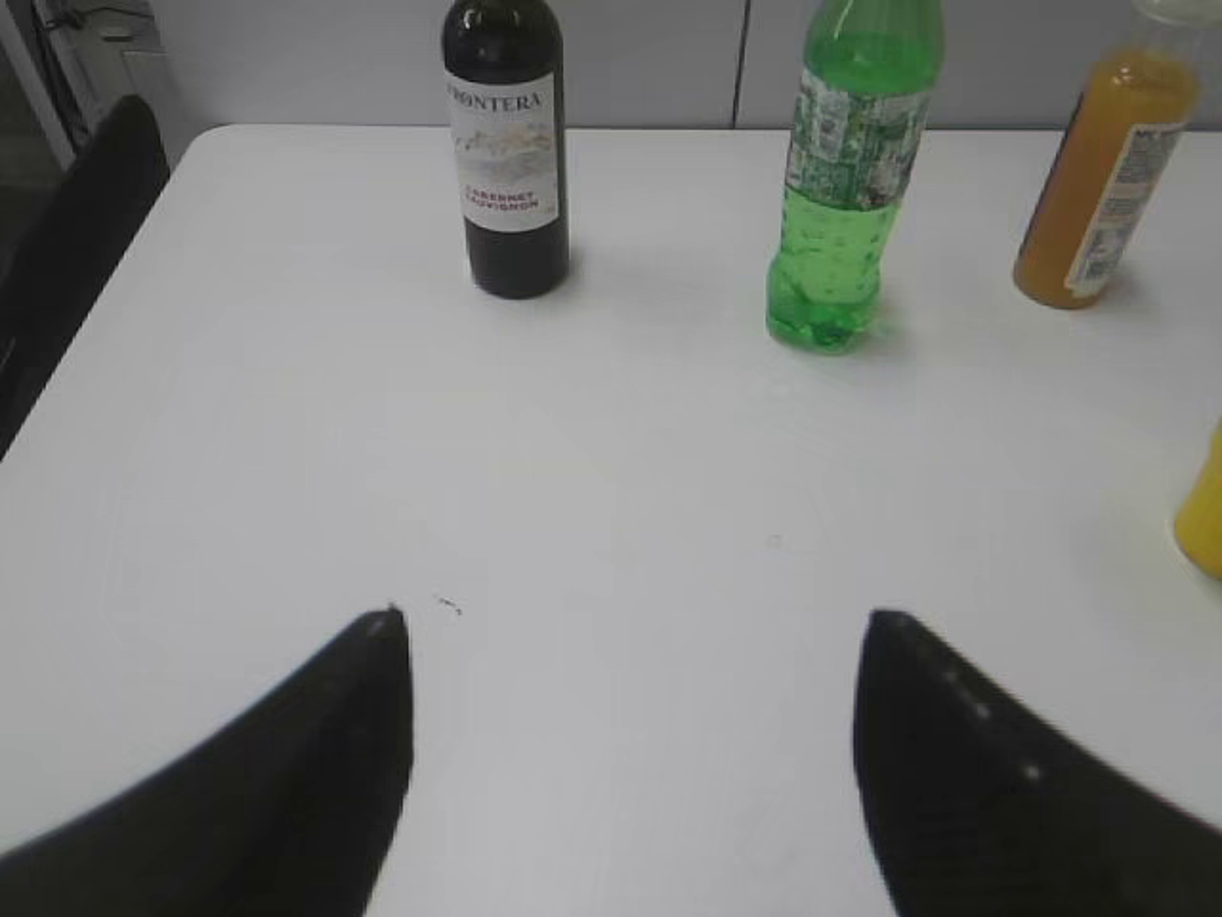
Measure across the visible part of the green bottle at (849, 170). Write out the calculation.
True size ≈ 5.6 cm
Edge pixels: (788, 161), (907, 180)
Size in the image = sqrt((907 - 788)^2 + (180 - 161)^2) = 121 px
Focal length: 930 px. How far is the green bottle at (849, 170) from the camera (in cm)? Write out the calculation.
Depth = focal length * true size / size in the image = 930 * 5.6 / 121 = 43.0 cm
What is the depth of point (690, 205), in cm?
62.1
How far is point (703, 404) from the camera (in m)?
0.490
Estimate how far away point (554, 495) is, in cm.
44.5
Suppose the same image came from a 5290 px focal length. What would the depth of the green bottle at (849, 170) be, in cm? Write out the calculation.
Depth = focal length * true size / size in the image = 5290 * 5.6 / 121 = 244.8 cm
